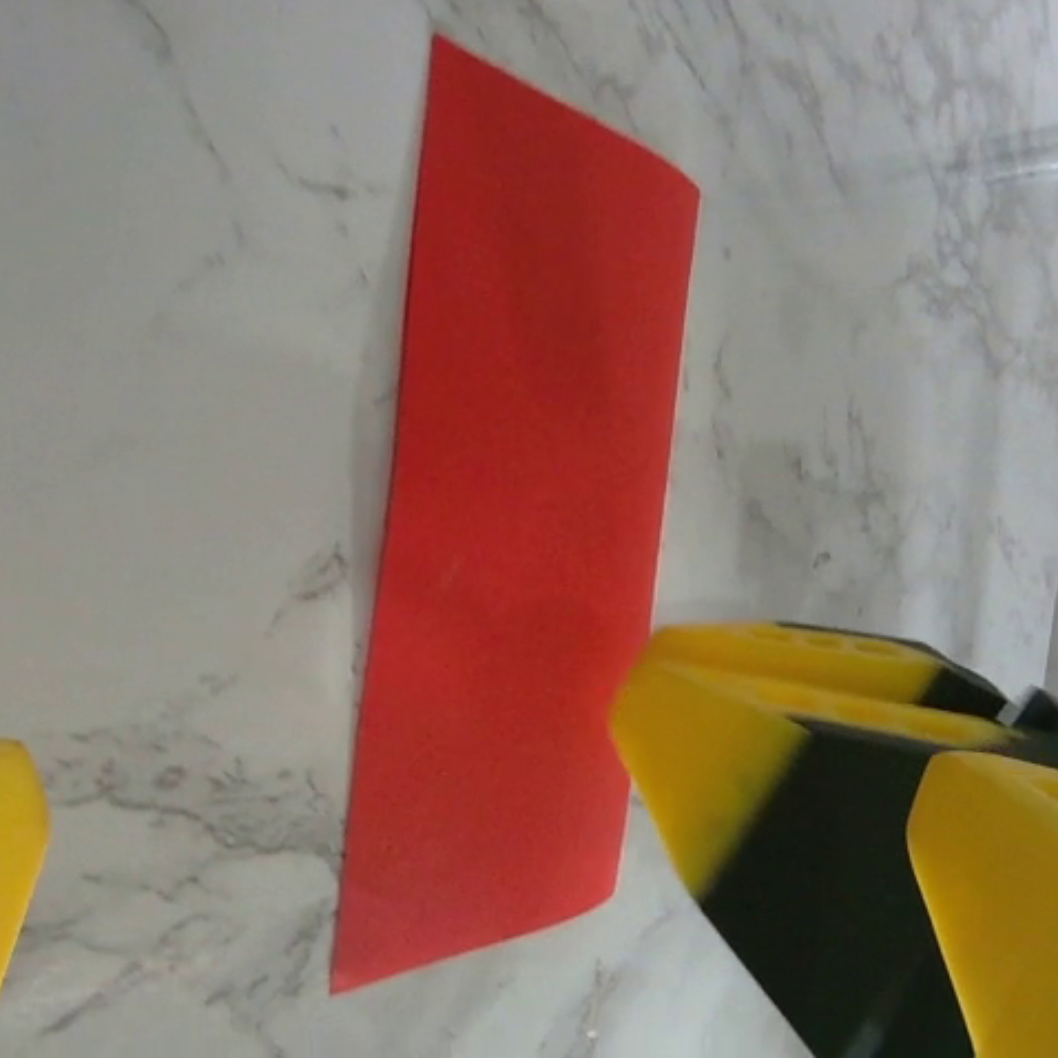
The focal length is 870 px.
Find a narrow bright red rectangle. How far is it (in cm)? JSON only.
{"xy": [527, 527], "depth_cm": 20.4}
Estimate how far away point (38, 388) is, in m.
0.13
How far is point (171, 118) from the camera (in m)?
0.14
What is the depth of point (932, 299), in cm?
38.7
